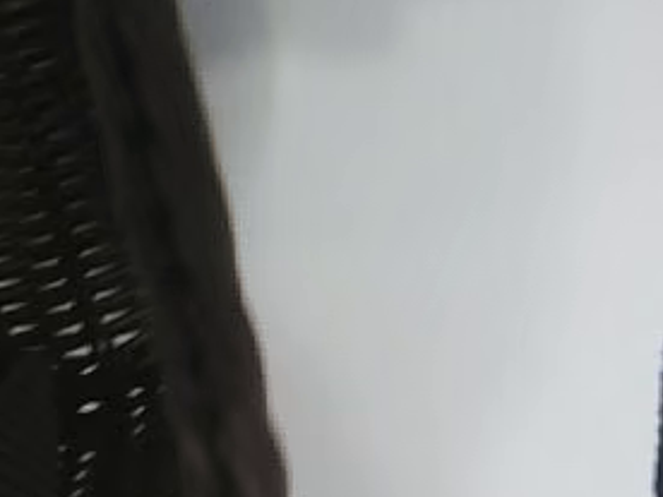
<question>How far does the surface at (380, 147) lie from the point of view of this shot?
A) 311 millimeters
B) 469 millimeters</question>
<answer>A</answer>
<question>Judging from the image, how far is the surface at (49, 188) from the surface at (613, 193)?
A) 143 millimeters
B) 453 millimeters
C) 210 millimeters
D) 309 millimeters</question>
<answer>A</answer>
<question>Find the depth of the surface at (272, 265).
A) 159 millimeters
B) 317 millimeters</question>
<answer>B</answer>
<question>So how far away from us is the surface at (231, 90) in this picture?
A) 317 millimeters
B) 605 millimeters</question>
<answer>A</answer>
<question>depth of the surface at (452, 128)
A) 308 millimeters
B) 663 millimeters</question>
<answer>A</answer>
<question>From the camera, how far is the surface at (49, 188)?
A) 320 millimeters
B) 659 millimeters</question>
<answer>A</answer>
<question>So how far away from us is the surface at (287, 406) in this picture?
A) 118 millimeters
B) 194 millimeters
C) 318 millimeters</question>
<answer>C</answer>
